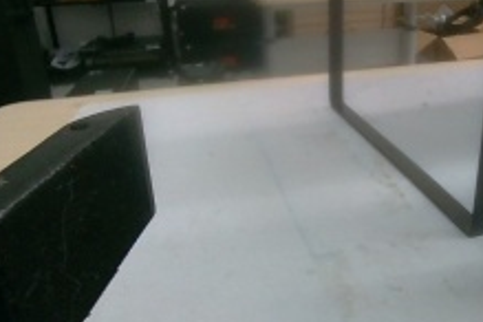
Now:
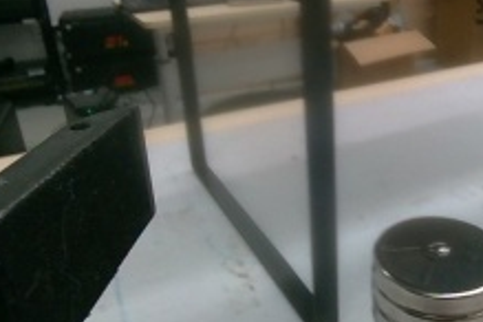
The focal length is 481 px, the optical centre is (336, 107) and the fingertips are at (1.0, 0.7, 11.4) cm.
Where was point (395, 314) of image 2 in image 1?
out of view
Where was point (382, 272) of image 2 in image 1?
out of view
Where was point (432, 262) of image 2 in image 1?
out of view
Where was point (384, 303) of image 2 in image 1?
out of view
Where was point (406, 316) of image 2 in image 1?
out of view
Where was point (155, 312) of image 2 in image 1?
[315, 203]
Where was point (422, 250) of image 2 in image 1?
out of view
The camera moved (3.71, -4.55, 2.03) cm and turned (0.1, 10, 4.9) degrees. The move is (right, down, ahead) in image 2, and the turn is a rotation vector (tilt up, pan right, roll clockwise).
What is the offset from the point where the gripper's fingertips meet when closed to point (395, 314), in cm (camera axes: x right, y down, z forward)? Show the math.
Match in image 1: out of view, so can't triangulate
Estimated depth: about 13.6 cm
Right of the camera = (x - centre x) * depth / focal length = (395 - 336) * 13.6 / 481 = 1.7 cm
Down from the camera = (y - centre y) * depth / focal length = (314 - 107) * 13.6 / 481 = 5.9 cm
From the fingertips = (right, down, depth) - fingertips = (1.7, 5.9, 13.6) - (1.0, 0.7, 11.4) = (0.7, 5.2, 2.2) cm
Between the fingers? no
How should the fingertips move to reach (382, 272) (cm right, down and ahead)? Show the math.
Match in image 1: out of view, so can't triangulate
Estimated depth: about 13.9 cm
Right of the camera = (x - centre x) * depth / focal length = (382 - 336) * 13.9 / 481 = 1.3 cm
Down from the camera = (y - centre y) * depth / focal length = (272 - 107) * 13.9 / 481 = 4.8 cm
From the fingertips = (right, down, depth) - fingertips = (1.3, 4.8, 13.9) - (1.0, 0.7, 11.4) = (0.3, 4.1, 2.5) cm
Between the fingers? no
